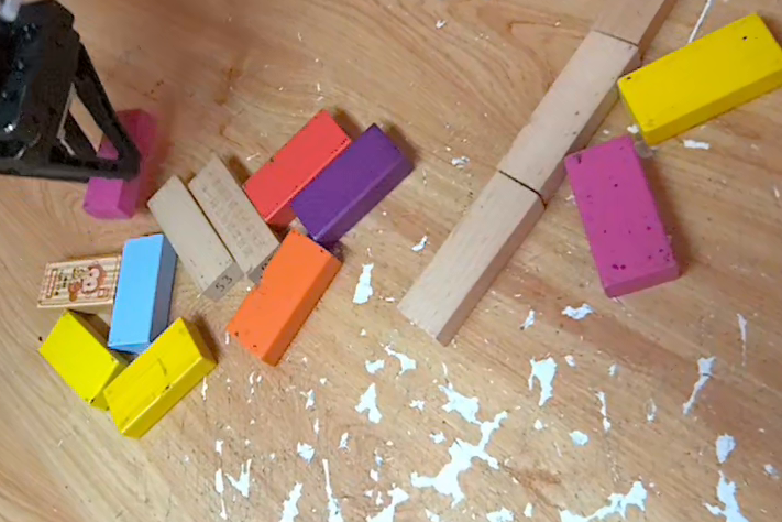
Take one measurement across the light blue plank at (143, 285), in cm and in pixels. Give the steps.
Physical span: about 6.3 cm
Edges: (136, 353), (150, 235)
Span in pixels = sqrt((150 - 136)^2 + (353 - 235)^2) = 119 px
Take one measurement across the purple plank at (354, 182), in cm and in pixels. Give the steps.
Physical span: about 6.2 cm
Edges: (305, 233), (395, 142)
Span in pixels = sqrt((395 - 305)^2 + (233 - 142)^2) = 128 px
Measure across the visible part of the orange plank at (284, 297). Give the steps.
Physical span: about 6.2 cm
Edges: (249, 352), (319, 243)
Span in pixels = sqrt((319 - 249)^2 + (352 - 243)^2) = 130 px
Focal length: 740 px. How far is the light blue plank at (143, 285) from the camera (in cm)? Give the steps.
Distance from the camera = focal length * physical span / span in pixels = 740 * 6.3 / 119 = 39.2 cm
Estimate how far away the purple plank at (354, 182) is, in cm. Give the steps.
Distance from the camera = focal length * physical span / span in pixels = 740 * 6.2 / 128 = 35.8 cm
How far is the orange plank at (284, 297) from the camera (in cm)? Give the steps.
Distance from the camera = focal length * physical span / span in pixels = 740 * 6.2 / 130 = 35.3 cm
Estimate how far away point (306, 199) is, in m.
0.383
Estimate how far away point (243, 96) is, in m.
0.448
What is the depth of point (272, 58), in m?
0.448
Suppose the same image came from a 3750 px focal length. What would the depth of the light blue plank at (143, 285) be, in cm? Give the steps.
Distance from the camera = focal length * physical span / span in pixels = 3750 * 6.3 / 119 = 198.5 cm
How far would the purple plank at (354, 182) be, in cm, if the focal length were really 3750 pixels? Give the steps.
Distance from the camera = focal length * physical span / span in pixels = 3750 * 6.2 / 128 = 181.6 cm
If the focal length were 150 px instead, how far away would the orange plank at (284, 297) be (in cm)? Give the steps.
Distance from the camera = focal length * physical span / span in pixels = 150 * 6.2 / 130 = 7.2 cm
